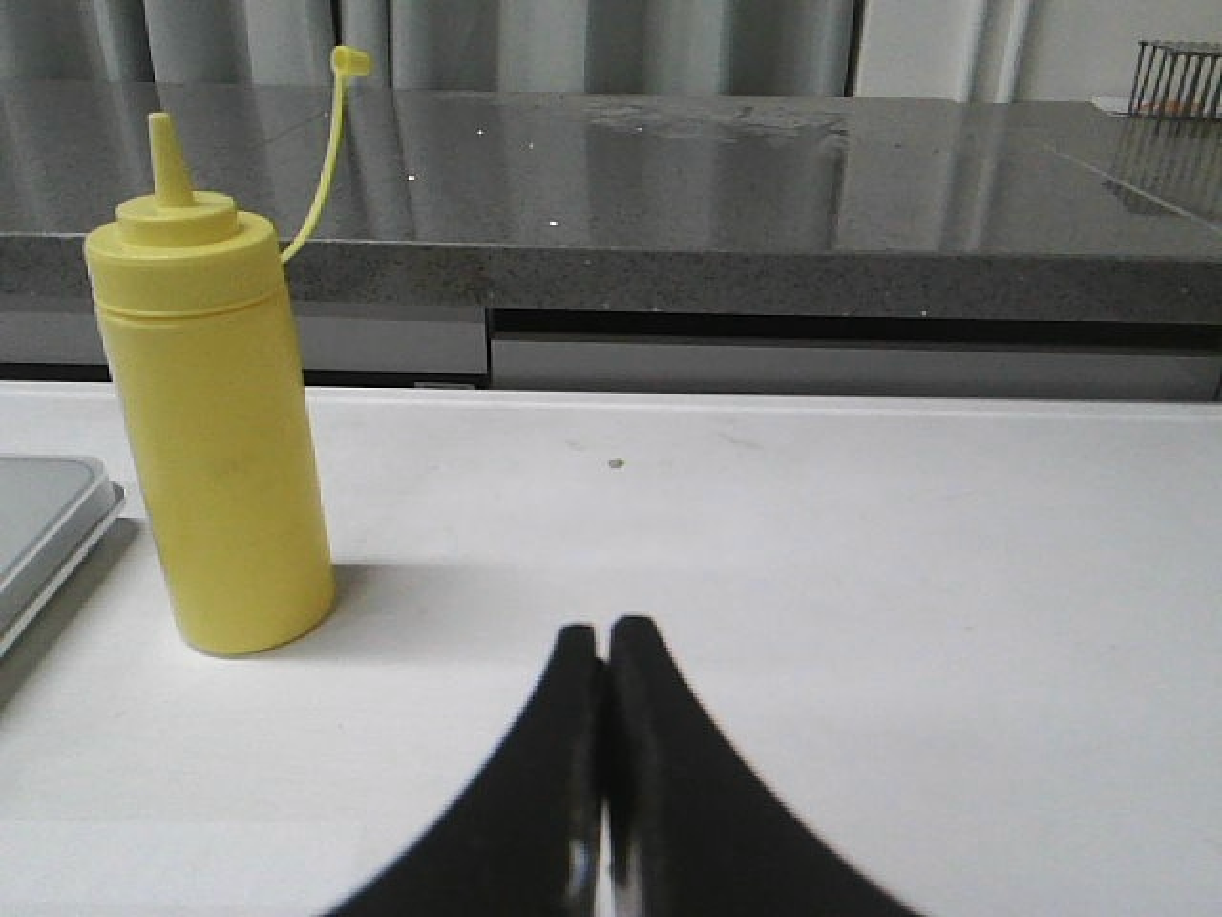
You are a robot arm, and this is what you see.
> distance from camera to the bottle? Give it in millimetres. Number only.
312
> How much is the distance from the scale near [58, 501] to the bottle near [197, 325]? Give it in millimetres. Number only.
151
> longest dimension the bottle
Give it in millimetres. Number only.
200
